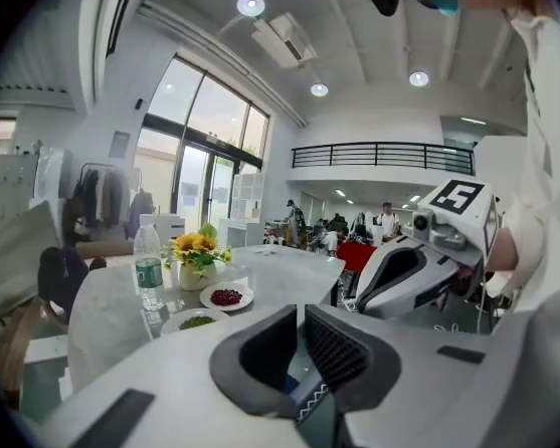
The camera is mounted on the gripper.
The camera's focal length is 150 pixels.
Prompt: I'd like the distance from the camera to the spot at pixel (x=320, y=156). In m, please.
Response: 5.24 meters.

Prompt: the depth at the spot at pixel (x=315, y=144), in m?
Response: 5.34 meters.

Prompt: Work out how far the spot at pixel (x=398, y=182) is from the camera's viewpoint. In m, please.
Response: 3.71 meters.

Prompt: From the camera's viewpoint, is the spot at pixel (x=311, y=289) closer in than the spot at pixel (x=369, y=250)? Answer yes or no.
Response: Yes.

